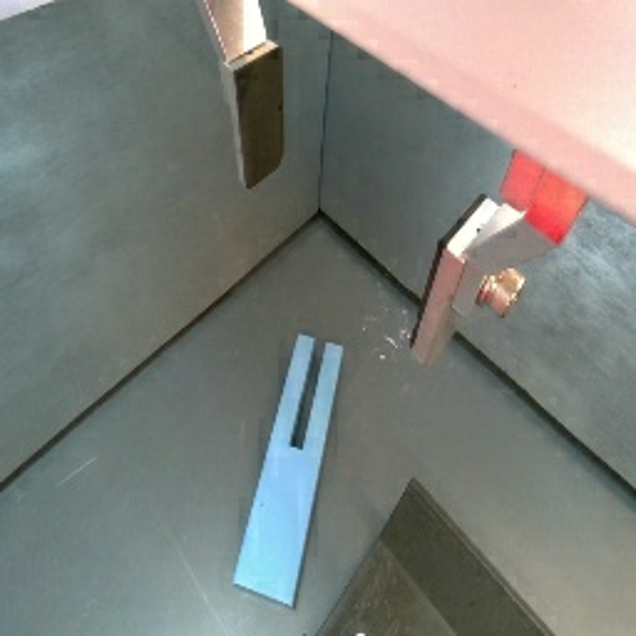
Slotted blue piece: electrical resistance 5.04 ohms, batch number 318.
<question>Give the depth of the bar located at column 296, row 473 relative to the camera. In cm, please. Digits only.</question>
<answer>27.5</answer>
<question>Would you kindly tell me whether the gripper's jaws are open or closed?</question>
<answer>They are open.</answer>
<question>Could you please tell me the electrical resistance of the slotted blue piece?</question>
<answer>The electrical resistance of the slotted blue piece is 5.04 ohms.</answer>
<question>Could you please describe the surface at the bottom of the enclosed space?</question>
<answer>It is a smooth, grey surface with a few light scratches and marks.</answer>
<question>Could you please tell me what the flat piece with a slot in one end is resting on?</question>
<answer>The flat slotted piece is lying on the grey floor of the enclosure.</answer>
